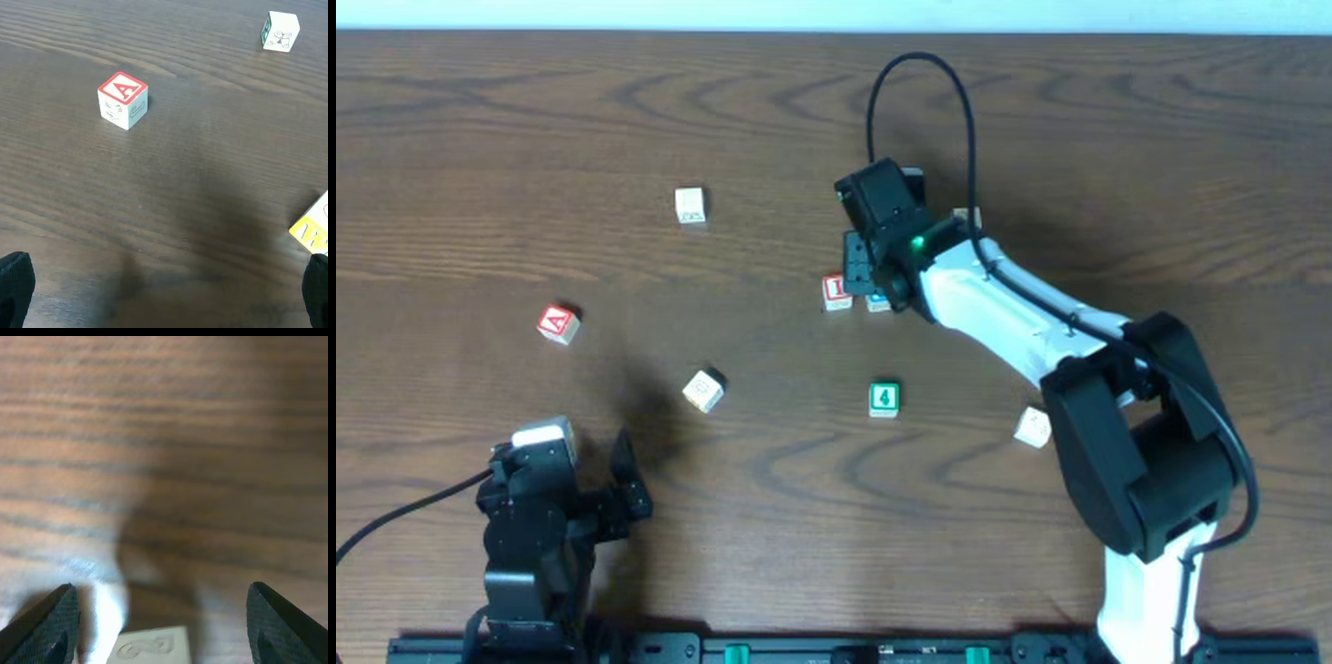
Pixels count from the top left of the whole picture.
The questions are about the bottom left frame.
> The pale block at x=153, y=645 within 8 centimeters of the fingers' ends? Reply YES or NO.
YES.
